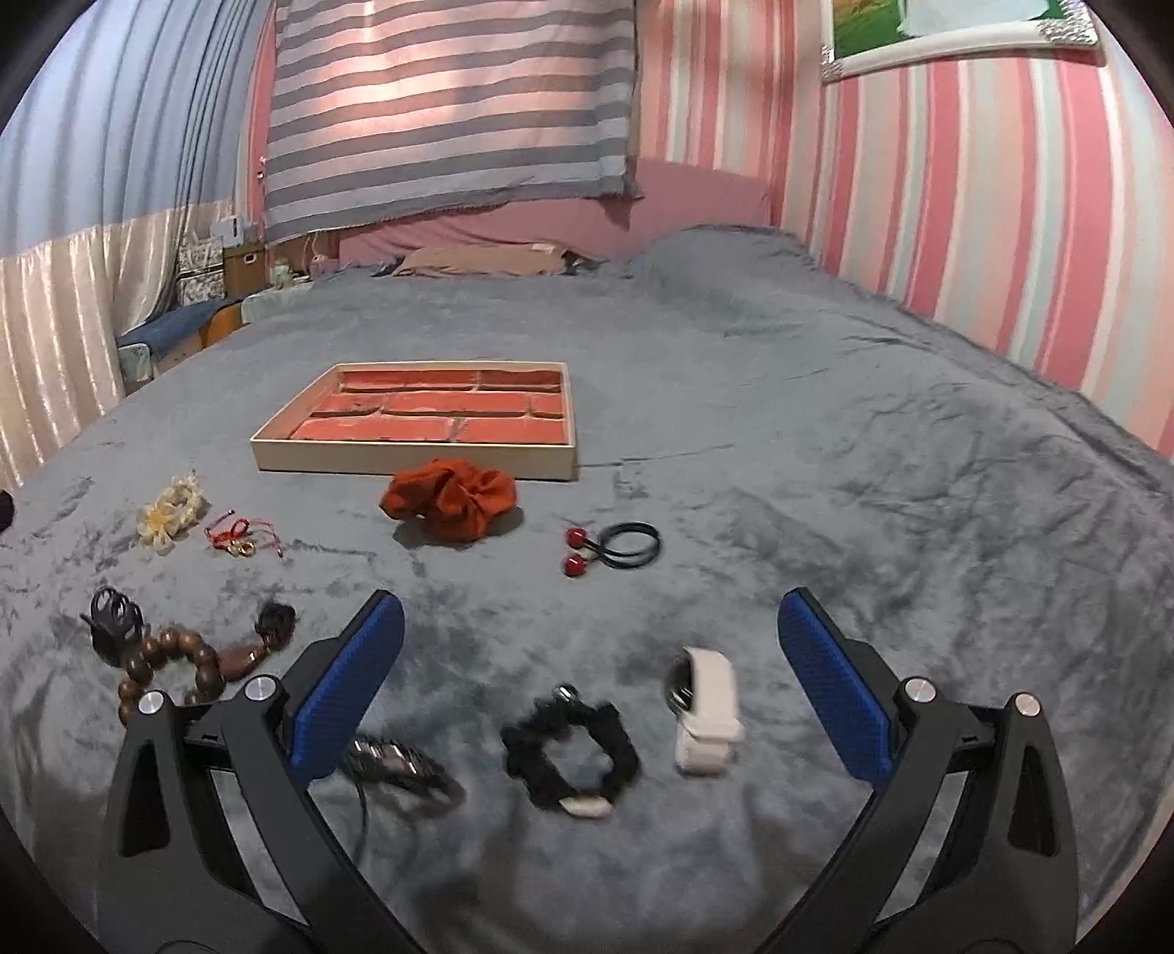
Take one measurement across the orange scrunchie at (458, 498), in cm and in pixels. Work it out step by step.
Physical span ≈ 6.2 cm
Edges: (437, 538), (459, 460)
Apparent span = √((459 - 437)² + (538 - 460)²) = 81 px
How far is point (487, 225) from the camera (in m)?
1.734
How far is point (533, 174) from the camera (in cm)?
163.8
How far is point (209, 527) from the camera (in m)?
0.295
